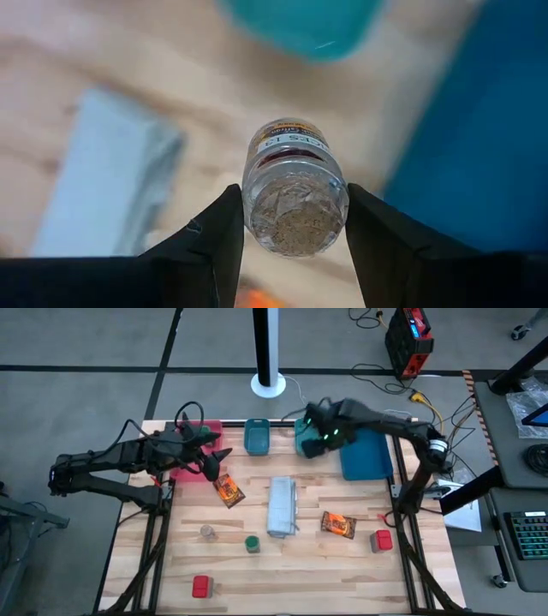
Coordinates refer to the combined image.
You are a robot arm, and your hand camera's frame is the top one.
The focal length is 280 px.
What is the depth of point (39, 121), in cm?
27.5
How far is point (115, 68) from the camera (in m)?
0.256
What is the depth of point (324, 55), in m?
0.240
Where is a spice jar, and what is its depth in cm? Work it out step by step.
Pixel: (295, 186)
Opposite edges: (243, 191), (345, 183)
Size in pixels = sqrt((345 - 243)^2 + (191 - 183)^2) = 102 px
Physical size: about 3.6 cm
Depth = focal length * physical size / size in pixels = 280 * 3.6 / 102 = 9.9 cm
